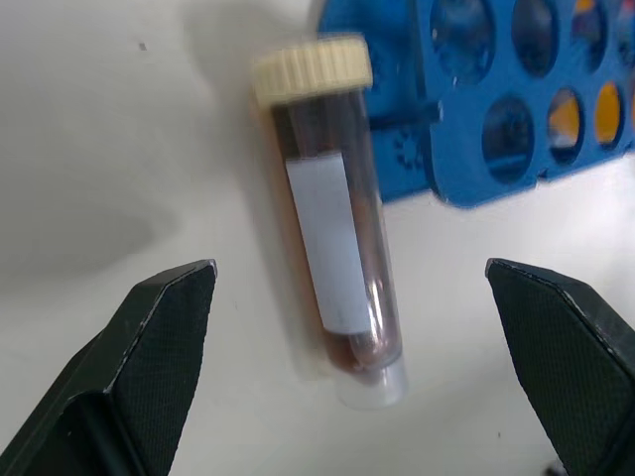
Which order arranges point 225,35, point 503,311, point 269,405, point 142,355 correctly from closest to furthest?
point 142,355 → point 503,311 → point 225,35 → point 269,405

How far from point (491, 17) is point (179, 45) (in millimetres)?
96

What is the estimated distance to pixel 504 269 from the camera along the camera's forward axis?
9.2cm

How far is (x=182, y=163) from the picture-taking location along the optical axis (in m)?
0.114

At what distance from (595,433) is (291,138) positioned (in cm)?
9.3

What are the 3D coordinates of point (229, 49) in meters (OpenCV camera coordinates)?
(-0.026, -0.057, 0.116)

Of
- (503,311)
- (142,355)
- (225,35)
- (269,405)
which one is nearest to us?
(142,355)

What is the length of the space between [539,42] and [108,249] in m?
0.158

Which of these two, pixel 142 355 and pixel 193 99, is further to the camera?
pixel 193 99

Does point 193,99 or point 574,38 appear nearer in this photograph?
point 193,99

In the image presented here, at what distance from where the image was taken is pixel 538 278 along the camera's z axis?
3.14 inches

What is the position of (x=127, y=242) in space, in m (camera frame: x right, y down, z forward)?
(-0.053, 0.001, 0.109)

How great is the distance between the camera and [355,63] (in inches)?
4.19

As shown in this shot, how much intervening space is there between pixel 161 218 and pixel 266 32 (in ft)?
0.217

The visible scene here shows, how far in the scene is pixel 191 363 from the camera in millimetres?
85

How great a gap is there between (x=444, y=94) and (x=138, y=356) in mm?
104

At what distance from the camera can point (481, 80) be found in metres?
0.121

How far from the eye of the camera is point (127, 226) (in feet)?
0.355

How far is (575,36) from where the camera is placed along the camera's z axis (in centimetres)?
14.4

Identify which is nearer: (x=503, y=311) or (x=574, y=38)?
(x=503, y=311)

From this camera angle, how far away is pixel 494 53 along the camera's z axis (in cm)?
12.3

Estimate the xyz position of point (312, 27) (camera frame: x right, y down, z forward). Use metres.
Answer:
(-0.002, -0.071, 0.129)

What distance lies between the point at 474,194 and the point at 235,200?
77 millimetres
